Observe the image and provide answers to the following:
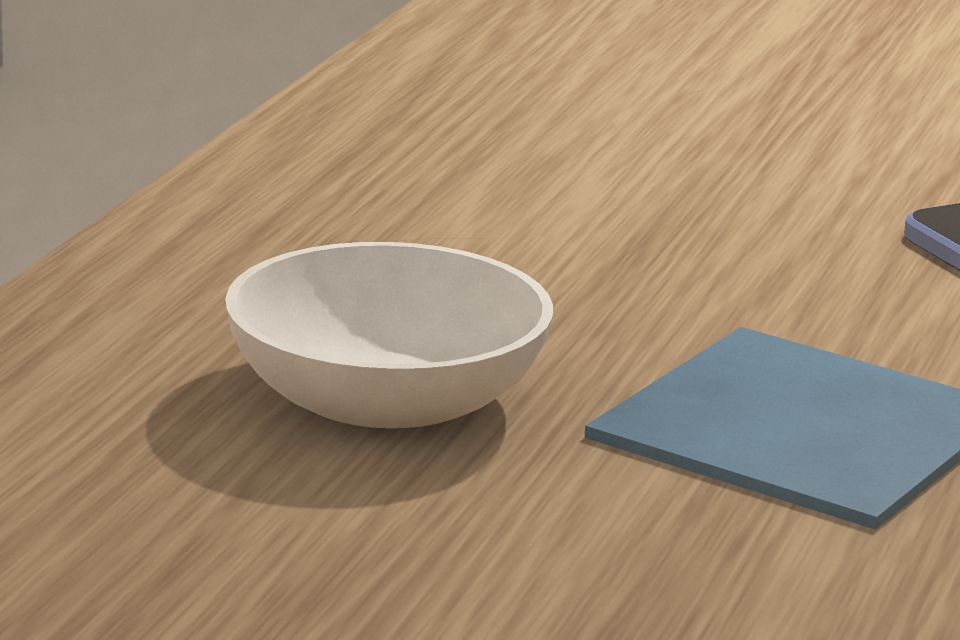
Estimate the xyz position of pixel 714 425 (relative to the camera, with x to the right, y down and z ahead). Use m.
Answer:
(0.065, 0.029, 0.786)

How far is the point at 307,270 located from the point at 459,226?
115 millimetres

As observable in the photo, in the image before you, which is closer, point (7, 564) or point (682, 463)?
point (7, 564)

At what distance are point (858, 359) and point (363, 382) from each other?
0.169m

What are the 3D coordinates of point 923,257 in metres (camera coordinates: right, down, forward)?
(0.143, -0.020, 0.921)

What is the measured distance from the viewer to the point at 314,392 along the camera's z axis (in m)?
0.760

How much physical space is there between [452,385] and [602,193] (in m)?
0.220

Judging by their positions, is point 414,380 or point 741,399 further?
point 741,399

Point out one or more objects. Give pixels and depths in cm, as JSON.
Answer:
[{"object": "tile", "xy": [794, 426], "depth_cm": 78.7}]

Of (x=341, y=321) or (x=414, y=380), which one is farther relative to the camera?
(x=341, y=321)

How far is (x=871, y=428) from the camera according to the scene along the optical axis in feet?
2.587

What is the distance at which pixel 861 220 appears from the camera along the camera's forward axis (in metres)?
0.949

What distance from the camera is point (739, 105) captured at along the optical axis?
1.055 m

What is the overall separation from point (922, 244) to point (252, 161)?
23.0 cm

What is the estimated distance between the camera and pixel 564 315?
2.832 ft

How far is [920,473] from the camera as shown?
763mm

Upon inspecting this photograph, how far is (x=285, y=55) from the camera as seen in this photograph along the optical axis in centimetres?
360.7

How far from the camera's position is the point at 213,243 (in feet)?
2.971
